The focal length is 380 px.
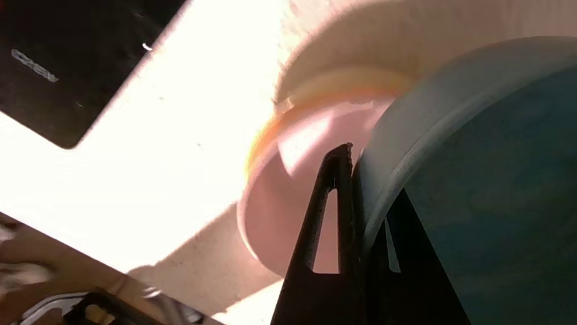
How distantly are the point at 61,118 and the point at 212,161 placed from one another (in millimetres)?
91

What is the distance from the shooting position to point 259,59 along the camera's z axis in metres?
0.21

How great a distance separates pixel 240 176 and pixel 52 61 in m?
0.12

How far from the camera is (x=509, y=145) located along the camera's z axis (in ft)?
0.49

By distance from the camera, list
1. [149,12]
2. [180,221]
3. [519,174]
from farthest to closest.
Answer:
[180,221] → [149,12] → [519,174]

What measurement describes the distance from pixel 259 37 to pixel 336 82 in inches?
1.87

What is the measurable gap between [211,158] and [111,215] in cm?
9.7

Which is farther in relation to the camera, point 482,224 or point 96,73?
point 96,73

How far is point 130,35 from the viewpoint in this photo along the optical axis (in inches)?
8.04

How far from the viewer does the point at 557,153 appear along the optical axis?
14.8 cm

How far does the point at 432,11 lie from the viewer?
0.19 metres

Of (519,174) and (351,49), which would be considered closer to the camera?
(519,174)

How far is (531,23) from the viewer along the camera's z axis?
7.91 inches

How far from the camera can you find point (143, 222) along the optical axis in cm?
29.4

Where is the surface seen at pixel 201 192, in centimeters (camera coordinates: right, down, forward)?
(-6.1, 2.1, 27.4)

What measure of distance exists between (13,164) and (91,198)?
51mm

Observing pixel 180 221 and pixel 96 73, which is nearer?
pixel 96 73

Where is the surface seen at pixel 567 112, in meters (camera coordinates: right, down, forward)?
(0.107, -0.019, 0.137)

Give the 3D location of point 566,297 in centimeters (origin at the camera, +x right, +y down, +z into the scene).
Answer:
(11.6, 5.6, 14.7)

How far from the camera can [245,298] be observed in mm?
348

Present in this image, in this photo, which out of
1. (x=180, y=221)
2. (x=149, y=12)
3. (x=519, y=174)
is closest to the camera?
(x=519, y=174)

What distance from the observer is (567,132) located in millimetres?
142

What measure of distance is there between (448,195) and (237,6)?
5.45 inches
